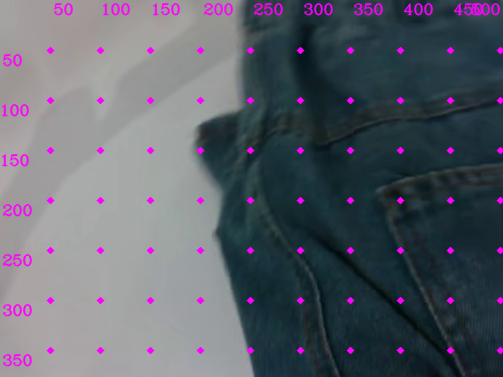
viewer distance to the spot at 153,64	41.7cm.
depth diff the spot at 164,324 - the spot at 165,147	-7.3cm.
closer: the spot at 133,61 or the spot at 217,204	The spot at 217,204.
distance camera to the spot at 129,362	29.0cm.
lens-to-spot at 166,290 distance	30.2cm.
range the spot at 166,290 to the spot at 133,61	22.5cm.
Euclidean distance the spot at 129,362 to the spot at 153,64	24.7cm.
